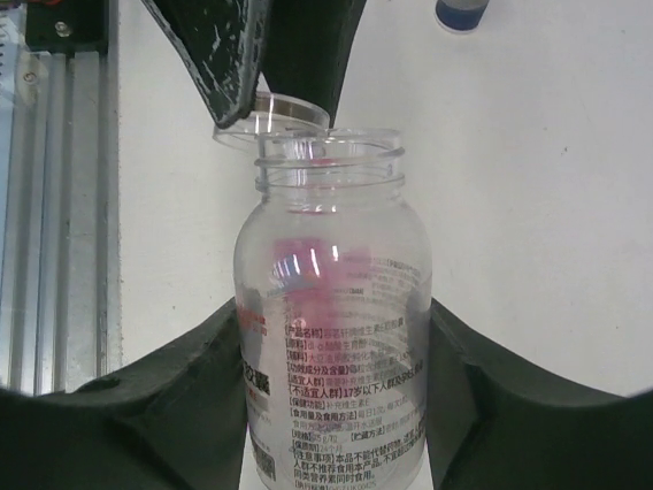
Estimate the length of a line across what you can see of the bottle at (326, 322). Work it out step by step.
True size ≈ 4.6 cm
Edges: (239, 322), (428, 322)
Size in pixels = 428 − 239 = 189 px
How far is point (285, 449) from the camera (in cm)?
10.8
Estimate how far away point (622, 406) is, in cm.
4.3
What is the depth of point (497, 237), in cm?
39.0
